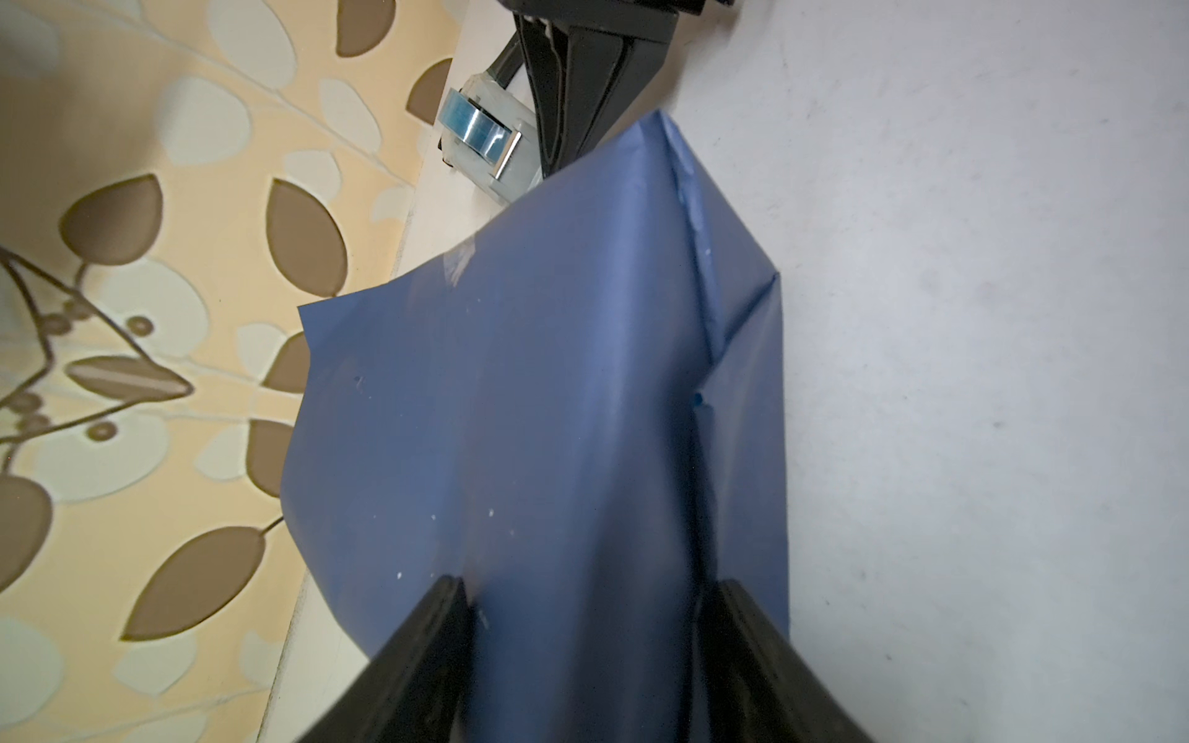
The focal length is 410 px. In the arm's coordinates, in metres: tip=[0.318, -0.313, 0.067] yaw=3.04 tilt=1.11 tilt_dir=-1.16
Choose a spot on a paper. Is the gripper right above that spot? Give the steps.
Paper: pixel (547, 386)
Where the gripper would land: (590, 610)
Offset right in the picture ≈ 0.011 m (measured parallel to the ground, though from here the point appears left of the landing spot)
Offset up in the picture ≈ 0.040 m
Picture right, in the arm's axes = (cos(yaw), sin(yaw)) = (cos(3.04), sin(3.04)) = (-0.995, 0.101)
Picture up, in the arm's axes = (-sin(yaw), cos(yaw)) = (-0.101, -0.995)
Move = offset right × picture right + offset up × picture up = 0.011 × (-0.995, 0.101) + 0.040 × (-0.101, -0.995) = (-0.015, -0.039) m
Target = tip + move = (0.318, -0.313) + (-0.015, -0.039) = (0.303, -0.352) m
Length of the move = √((-0.015)² + (-0.039)²) = 0.042 m
Lined up (within 0.02 m)? 0.042 ≥ 0.02, so no
